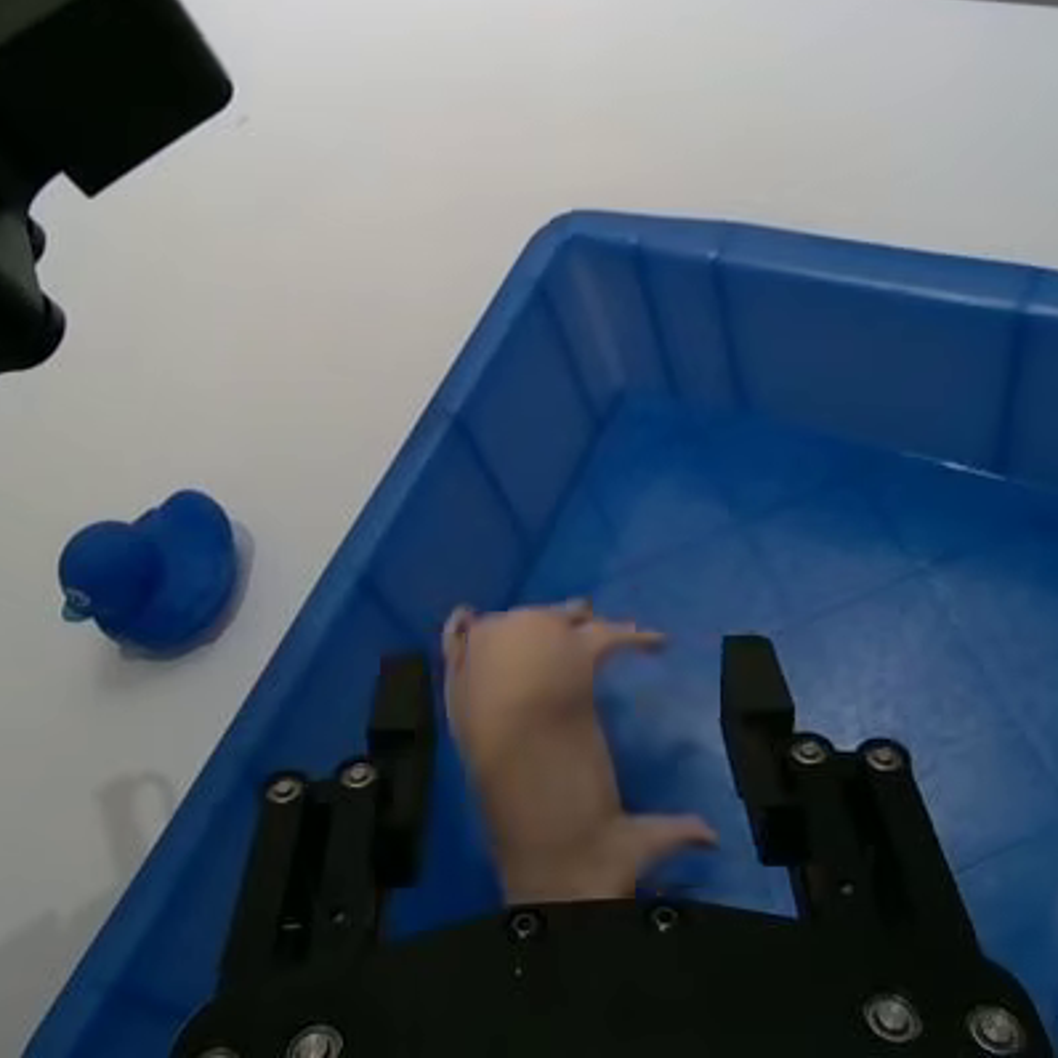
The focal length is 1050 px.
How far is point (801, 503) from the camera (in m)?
0.299
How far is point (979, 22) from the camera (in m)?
0.403
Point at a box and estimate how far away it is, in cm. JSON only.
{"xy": [894, 275], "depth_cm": 25.1}
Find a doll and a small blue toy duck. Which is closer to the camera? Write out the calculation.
Doll: at (538, 758), depth: about 22.4 cm
Small blue toy duck: at (152, 575), depth: about 31.0 cm
Compare the depths: 22.4 < 31.0
Closer to the camera: doll
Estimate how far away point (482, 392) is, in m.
0.271
